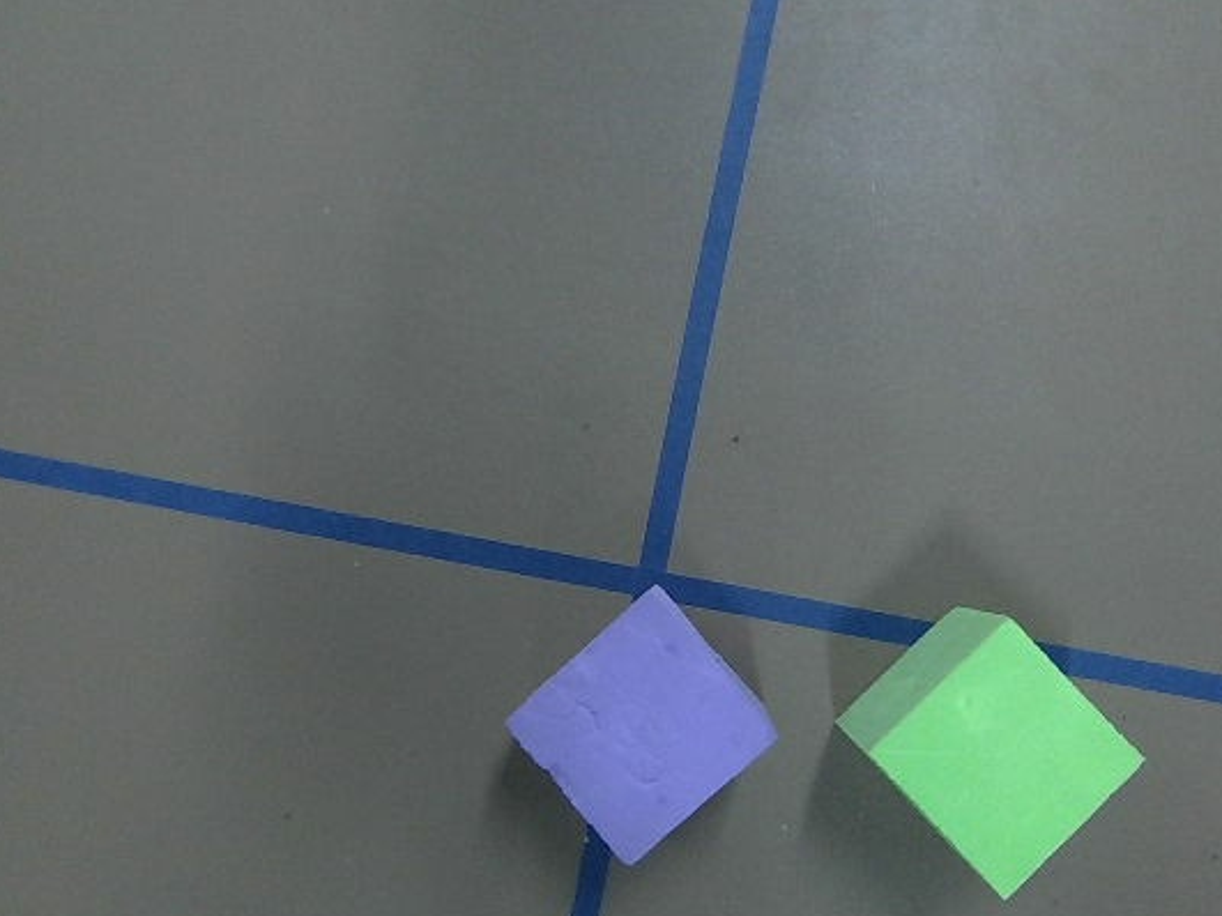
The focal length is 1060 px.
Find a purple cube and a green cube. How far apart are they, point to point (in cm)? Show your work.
Purple cube: at (647, 721), depth ≈ 32.0 cm
Green cube: at (1004, 756), depth ≈ 31.9 cm
Offset across the image ≈ 10.8 cm
Depth offset = 32.0 − 31.9 = 0.1 cm
Total distance = √(offset across the image² + depth offset²) = √(10.8² + 0.1²) = 10.8 cm
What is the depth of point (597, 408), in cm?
38.4
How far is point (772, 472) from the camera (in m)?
0.38
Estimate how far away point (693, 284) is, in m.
0.39
